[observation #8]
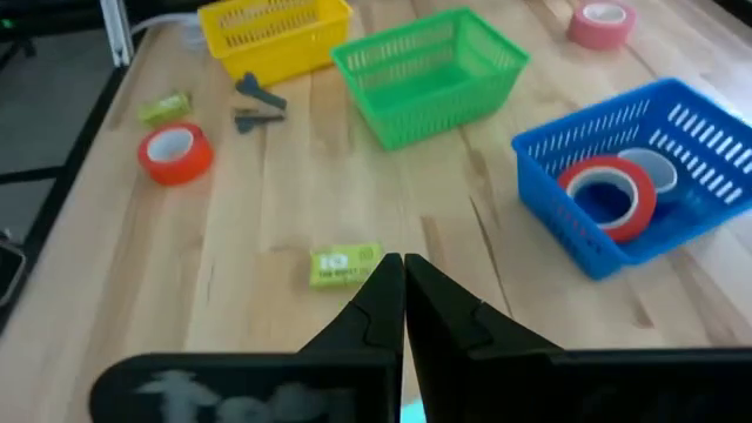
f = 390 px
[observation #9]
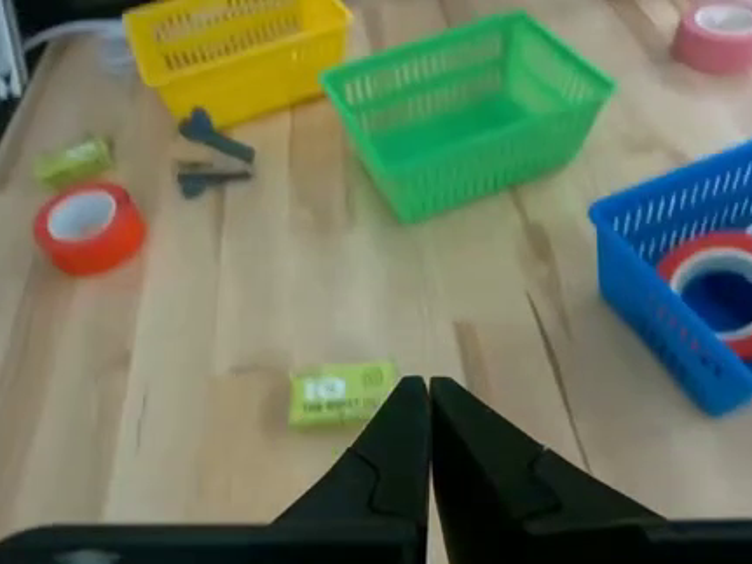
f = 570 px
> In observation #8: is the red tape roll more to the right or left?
left
